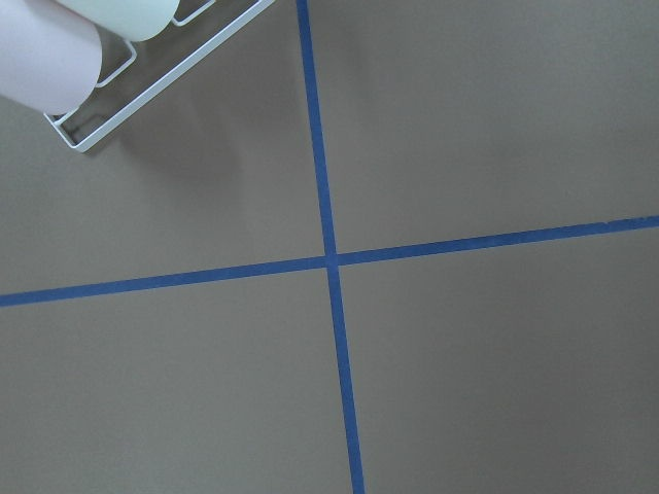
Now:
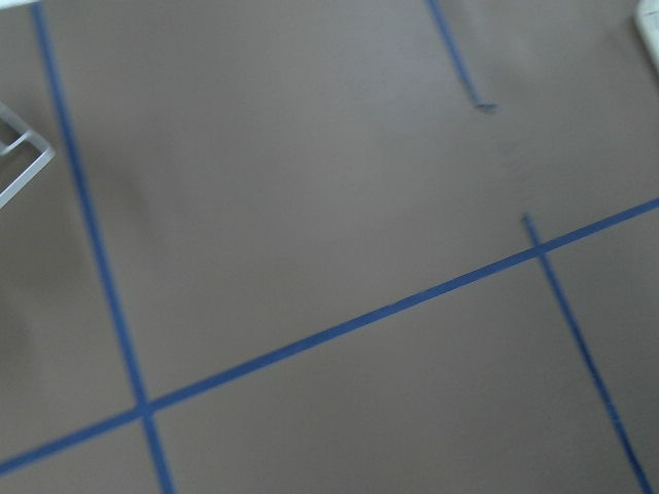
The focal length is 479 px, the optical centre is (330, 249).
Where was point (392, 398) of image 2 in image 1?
[528, 335]
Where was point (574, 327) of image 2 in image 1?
out of view
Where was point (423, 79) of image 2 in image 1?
out of view
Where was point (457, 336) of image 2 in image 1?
[614, 285]
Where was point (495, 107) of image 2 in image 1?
out of view
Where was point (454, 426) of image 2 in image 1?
[590, 377]
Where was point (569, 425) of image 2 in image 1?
out of view
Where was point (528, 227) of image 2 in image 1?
out of view
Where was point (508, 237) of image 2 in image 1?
out of view
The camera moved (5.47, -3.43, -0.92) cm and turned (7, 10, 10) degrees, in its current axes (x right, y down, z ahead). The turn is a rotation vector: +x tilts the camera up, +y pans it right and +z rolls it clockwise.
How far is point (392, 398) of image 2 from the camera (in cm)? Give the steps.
Same point in image 1: (528, 335)
Lens distortion: small
Corrected for the turn = (528, 335) rotated by (-7, -10, -10) degrees = (456, 362)
Disparity in x = 456 − 392 = 64 px
Pixels from centre = 456 − 330 = 126 px
Depth = (focal length × move right − pixels from centre × move ahead) / disparity = (479 × 5.47 − 126 × (-0.92)) / 64 = (2620.13 − (-115.92)) / 64 = 2736.05 / 64 = 42.8 cm
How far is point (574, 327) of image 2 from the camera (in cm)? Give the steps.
Same point in image 1: out of view, so can't triangulate
Estimated depth ≈ 46.0 cm
